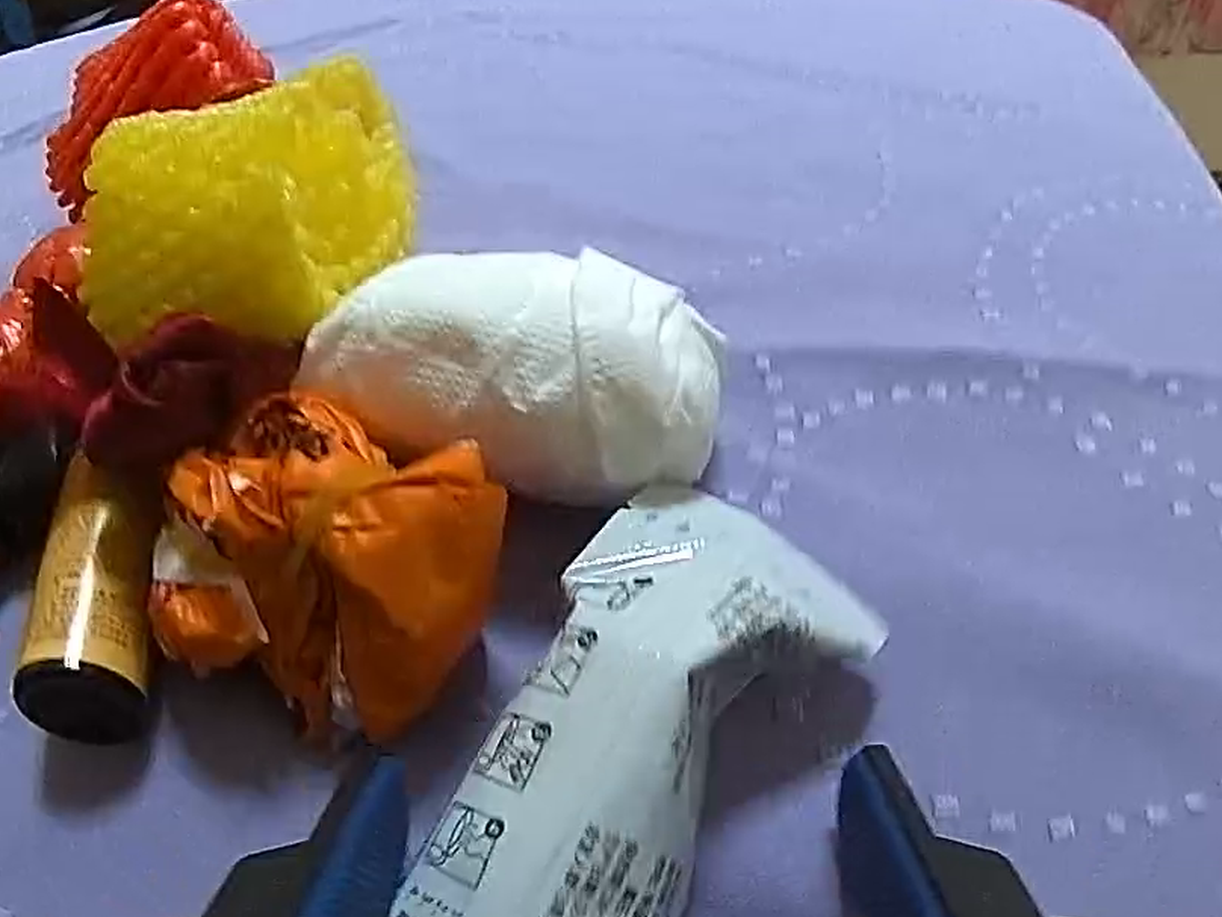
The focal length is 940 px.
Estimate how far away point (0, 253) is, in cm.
24.2
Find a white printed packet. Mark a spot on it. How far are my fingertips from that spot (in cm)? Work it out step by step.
Where the fingertips would meet: pixel (634, 794), depth ≈ 12.9 cm
White printed packet: pixel (543, 895), depth ≈ 10.0 cm
Forward = object depth − fingertip depth = 10.0 − 12.9 = -2.9 cm
Right of the fingertips ≈ -1.0 cm
Down from the fingertips ≈ 0.4 cm
Straight-line distance = √(forward² + right² + down²) = √((-2.9)² + (-1.0)² + 0.4²) = 3.1 cm
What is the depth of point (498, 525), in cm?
13.0
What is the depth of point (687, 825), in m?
0.111
